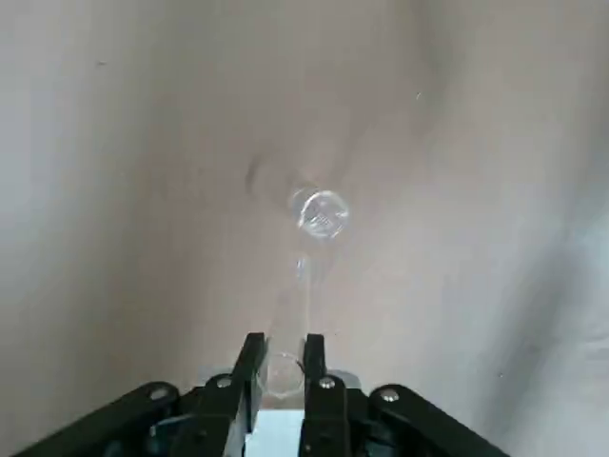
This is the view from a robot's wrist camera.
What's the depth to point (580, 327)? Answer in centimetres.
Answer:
64 cm
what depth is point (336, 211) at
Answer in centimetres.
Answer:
44 cm
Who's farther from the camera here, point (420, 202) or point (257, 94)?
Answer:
point (420, 202)
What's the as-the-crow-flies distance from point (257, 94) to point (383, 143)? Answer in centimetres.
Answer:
16 cm
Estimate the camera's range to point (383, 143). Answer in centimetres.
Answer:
44 cm
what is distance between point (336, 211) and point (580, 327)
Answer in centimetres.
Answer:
52 cm
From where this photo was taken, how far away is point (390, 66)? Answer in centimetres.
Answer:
42 cm
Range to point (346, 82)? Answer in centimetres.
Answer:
41 cm
